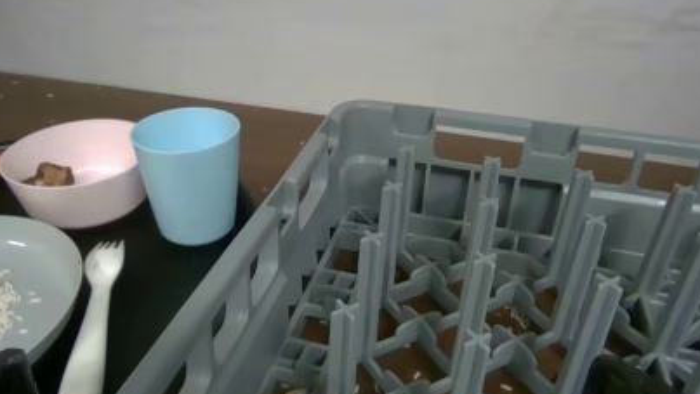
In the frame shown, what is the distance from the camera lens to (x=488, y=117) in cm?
40.3

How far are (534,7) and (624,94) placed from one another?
12.3 cm

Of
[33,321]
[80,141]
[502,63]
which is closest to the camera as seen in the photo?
[33,321]

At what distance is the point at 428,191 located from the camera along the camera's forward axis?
0.44 meters

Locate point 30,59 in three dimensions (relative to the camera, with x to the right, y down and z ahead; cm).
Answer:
(-44.1, -18.9, 73.4)

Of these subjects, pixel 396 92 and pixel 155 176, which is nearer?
pixel 155 176

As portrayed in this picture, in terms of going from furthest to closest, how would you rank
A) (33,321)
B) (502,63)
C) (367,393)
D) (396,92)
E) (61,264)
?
(396,92), (502,63), (61,264), (33,321), (367,393)

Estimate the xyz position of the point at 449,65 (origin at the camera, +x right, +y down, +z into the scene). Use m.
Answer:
(0.103, -0.139, 0.597)

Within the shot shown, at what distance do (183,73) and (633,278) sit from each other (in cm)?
53.2

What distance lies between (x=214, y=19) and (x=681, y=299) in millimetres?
533

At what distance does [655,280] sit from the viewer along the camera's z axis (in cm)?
37.1

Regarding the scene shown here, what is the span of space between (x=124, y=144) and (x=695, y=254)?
1.362ft

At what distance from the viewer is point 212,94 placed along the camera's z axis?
68.6 cm

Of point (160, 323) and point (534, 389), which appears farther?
point (160, 323)

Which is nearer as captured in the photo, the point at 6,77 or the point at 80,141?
the point at 80,141

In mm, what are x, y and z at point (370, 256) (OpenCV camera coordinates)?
(10, 29, 283)

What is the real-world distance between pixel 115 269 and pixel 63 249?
0.04m

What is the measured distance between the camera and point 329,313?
350 millimetres

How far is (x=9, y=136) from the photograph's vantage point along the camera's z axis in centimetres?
56.7

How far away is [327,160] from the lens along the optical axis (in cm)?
37.4

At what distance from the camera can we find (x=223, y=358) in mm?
246

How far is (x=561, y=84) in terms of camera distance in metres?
0.58

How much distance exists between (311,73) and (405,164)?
0.868 ft
